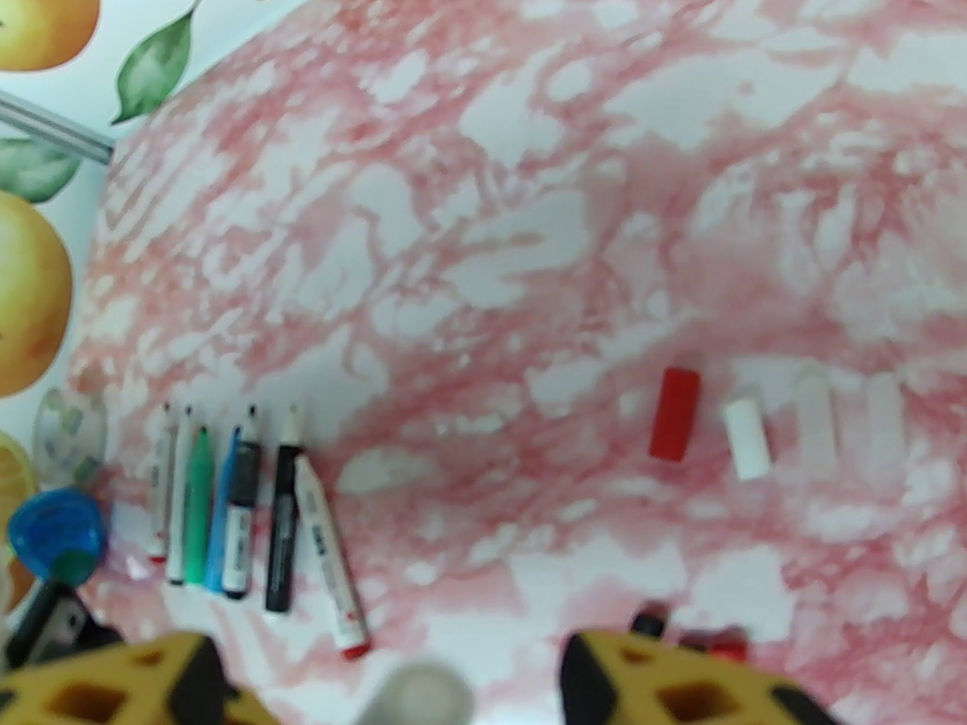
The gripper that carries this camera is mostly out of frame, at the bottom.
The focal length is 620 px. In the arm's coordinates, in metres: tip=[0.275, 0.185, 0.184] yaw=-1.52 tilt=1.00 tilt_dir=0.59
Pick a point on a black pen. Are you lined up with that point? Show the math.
Black pen: at (278, 593)
Going straight down, the gripper lands at: (671, 595)
Error right in the picture ≈ -0.228 m
Error up in the picture ≈ 0.004 m
Picture right, in the arm's axes = (cos(yaw), sin(yaw)) = (cos(-1.52), sin(-1.52)) = (0.051, -0.999)
Picture up, in the arm's axes = (-sin(yaw), cos(yaw)) = (0.999, 0.051)
Move = error right · picture right + error up · picture up = -0.228 · (0.051, -0.999) + 0.004 · (0.999, 0.051) = (-0.008, 0.228) m
Goal = tip + move = (0.275, 0.185) + (-0.008, 0.228) = (0.267, 0.413) m
Distance to move = √((-0.008)² + 0.228²) = 0.228 m
Lined up (within 0.02 m)? 0.228 ≥ 0.02, so no
